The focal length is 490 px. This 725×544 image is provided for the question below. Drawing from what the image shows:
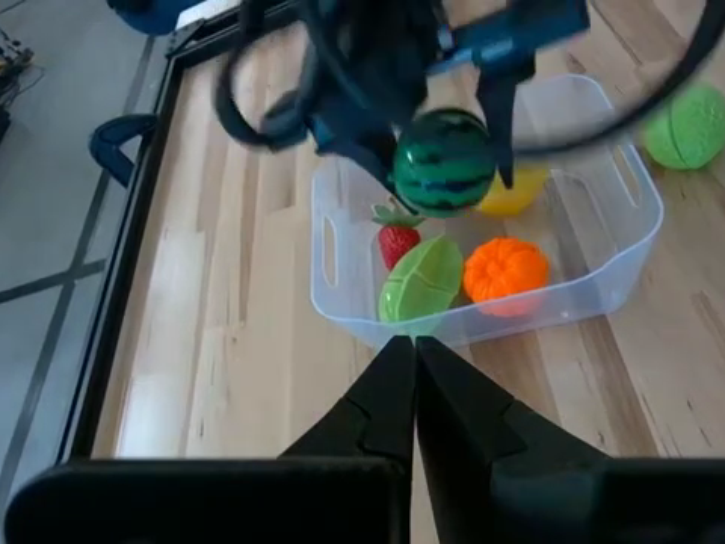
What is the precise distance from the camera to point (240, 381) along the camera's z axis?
39.1 cm

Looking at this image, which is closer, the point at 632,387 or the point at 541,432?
the point at 541,432

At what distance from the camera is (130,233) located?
0.54 metres

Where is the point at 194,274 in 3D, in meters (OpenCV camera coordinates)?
(-0.163, 0.002, 0.478)

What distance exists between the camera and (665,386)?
0.26 metres

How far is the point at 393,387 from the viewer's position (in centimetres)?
7.7

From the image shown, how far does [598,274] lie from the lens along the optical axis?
10.30 inches

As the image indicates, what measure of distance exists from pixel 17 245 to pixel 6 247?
0.09 m

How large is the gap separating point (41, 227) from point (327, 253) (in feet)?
8.69

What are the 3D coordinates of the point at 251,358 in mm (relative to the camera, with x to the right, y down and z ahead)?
(-90, 71, 399)

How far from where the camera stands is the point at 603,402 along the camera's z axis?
0.27 metres

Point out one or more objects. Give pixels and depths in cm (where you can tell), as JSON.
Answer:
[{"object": "yellow fruit", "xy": [499, 203]}, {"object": "small red fruit", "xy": [399, 239], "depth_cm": 37.1}, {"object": "tupperware", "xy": [345, 295], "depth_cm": 36.4}, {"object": "small toy watermelon", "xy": [444, 162], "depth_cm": 25.3}]

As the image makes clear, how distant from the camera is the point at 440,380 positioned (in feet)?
0.27

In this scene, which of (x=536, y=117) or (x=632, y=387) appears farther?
(x=536, y=117)

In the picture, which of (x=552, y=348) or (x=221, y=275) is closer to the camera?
(x=552, y=348)

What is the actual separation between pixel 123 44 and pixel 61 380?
2.39 meters

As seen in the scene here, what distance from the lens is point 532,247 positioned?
0.32m

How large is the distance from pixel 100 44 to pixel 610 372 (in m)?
4.02
